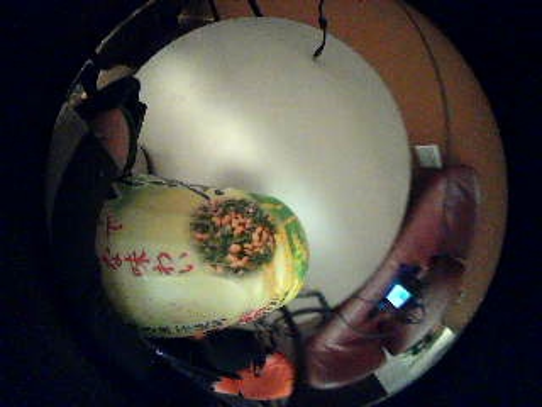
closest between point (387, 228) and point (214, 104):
Point (214, 104).
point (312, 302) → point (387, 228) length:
26.5 centimetres.
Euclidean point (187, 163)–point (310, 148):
20.3 centimetres.
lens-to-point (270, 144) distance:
18.8 centimetres.
